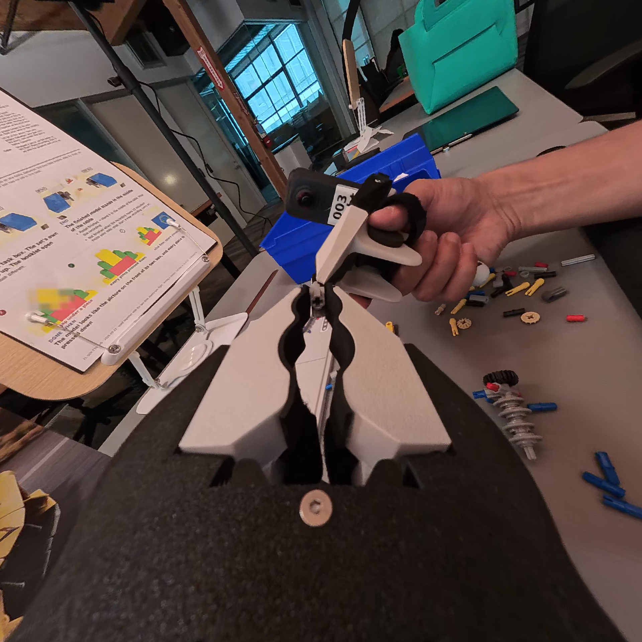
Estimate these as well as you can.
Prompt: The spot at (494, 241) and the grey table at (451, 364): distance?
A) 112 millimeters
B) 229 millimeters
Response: A

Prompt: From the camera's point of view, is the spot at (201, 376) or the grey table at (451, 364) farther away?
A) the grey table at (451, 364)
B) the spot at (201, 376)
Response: A

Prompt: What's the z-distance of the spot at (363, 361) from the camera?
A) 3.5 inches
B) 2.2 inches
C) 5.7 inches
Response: A

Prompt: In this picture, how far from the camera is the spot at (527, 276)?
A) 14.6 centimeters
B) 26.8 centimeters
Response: B

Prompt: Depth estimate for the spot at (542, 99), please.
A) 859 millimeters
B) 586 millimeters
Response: B

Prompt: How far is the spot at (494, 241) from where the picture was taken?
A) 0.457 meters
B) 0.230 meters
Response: B

